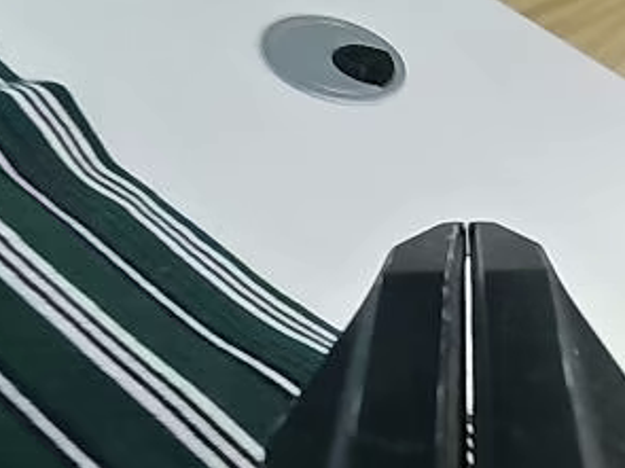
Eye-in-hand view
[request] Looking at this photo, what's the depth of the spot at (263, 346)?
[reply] 16.0 centimetres.
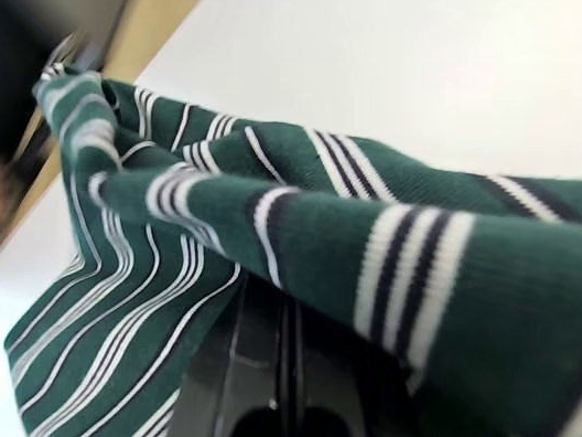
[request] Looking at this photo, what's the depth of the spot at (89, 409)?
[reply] 9.5 centimetres.
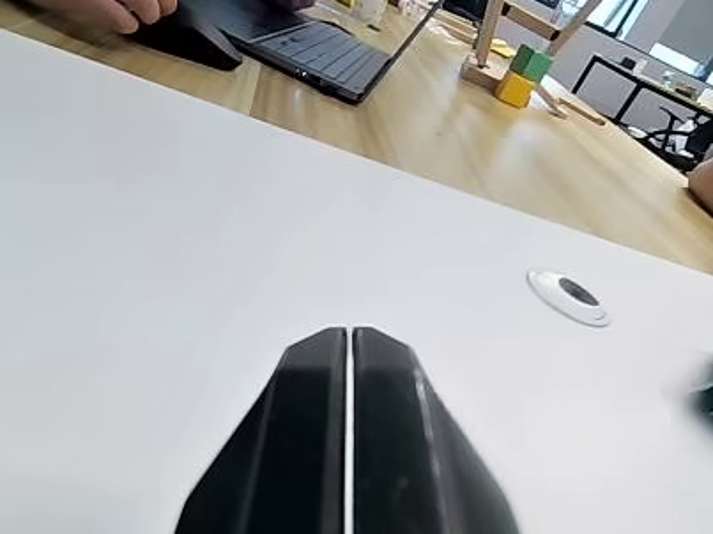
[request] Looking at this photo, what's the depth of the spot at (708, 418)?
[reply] 28.2 centimetres.
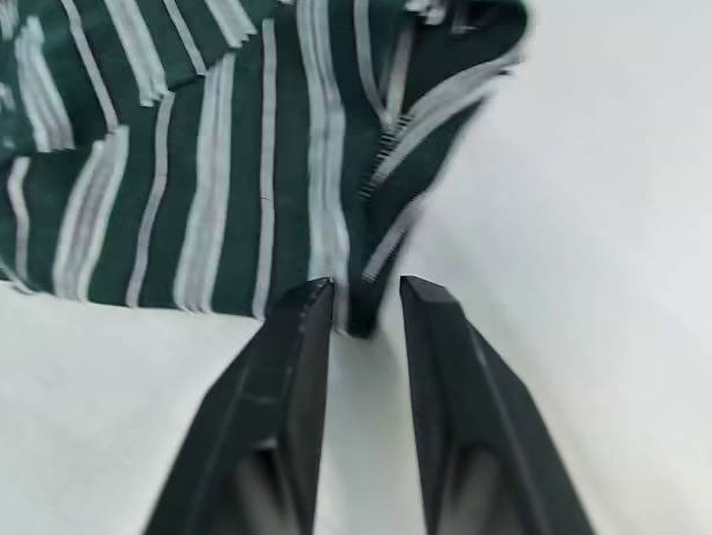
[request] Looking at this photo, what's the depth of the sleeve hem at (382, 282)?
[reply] 10.9 centimetres.
